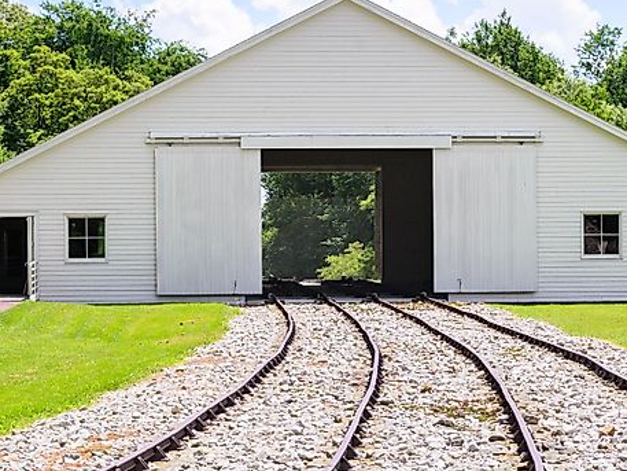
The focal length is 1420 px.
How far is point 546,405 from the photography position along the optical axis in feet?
44.0

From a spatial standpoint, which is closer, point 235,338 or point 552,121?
point 235,338

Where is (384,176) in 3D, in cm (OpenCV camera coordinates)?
(201, -166, 3986)

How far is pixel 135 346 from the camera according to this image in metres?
22.0

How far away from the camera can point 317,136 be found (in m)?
32.9

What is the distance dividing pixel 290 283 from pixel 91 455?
33752 mm

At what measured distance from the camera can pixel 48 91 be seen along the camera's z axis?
224ft

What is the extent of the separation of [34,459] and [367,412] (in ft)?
10.9

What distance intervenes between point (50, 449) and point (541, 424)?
13.6 feet

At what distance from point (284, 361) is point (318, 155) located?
2030 centimetres

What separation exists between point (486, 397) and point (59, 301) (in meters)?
20.0

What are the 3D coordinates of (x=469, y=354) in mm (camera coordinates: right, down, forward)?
(2002, 1527, 18071)

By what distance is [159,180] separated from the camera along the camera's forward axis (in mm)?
32586

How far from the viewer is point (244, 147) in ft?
107

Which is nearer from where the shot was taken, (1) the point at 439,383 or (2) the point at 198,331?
(1) the point at 439,383

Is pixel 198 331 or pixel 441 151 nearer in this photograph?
pixel 198 331

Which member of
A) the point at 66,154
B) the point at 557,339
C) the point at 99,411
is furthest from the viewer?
the point at 66,154

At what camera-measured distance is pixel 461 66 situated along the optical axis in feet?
109

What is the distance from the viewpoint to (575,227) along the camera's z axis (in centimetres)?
3314

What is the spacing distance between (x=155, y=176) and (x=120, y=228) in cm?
145

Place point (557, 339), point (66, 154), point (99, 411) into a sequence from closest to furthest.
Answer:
point (99, 411), point (557, 339), point (66, 154)

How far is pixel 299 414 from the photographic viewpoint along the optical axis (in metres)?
13.0

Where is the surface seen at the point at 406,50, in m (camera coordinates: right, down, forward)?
(2.17, -4.31, 33.09)
